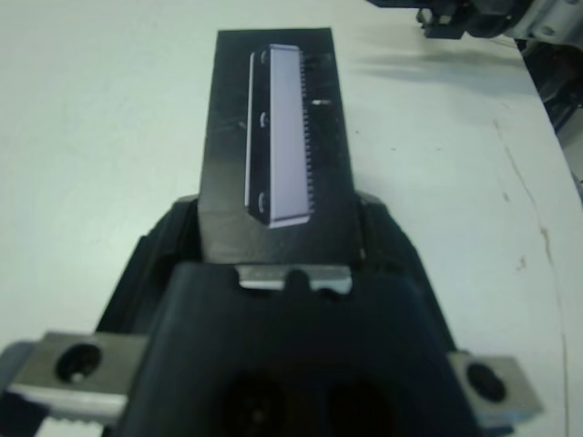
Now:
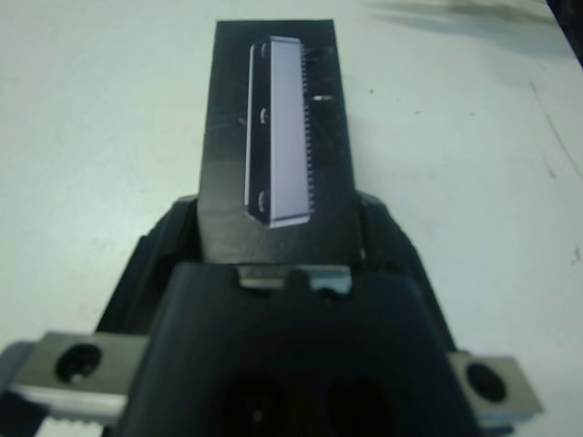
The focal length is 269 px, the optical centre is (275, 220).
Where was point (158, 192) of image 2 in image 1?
hidden
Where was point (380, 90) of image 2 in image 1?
[364, 131]
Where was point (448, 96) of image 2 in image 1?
[420, 135]
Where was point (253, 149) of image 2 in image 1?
moved
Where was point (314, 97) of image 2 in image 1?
moved
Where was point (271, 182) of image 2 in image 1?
moved
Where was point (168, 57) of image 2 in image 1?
[194, 106]
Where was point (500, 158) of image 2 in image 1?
[462, 186]
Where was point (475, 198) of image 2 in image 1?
[440, 218]
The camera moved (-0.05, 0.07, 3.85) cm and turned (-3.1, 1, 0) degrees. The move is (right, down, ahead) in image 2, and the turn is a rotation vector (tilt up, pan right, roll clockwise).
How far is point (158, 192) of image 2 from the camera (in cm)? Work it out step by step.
Match in image 1: hidden, so can't triangulate
Depth ≈ 13.9 cm
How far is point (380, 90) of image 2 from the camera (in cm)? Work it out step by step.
Match in image 1: (364, 131)
Lens distortion: small
Without the rotation = (364, 131) rotated by (3.1, -1, 0) degrees = (361, 115)
Shift in y = 115 - 90 = 25 px
Pixels from centre = 115 - 220 = -105 px
Depth = (focal length · move down - pixels from centre · move ahead) / shift = (269 · 0.07 - (-105) · 3.85) / 25 = (18.83 - (-404.25)) / 25 = 423.08 / 25 = 16.9 cm
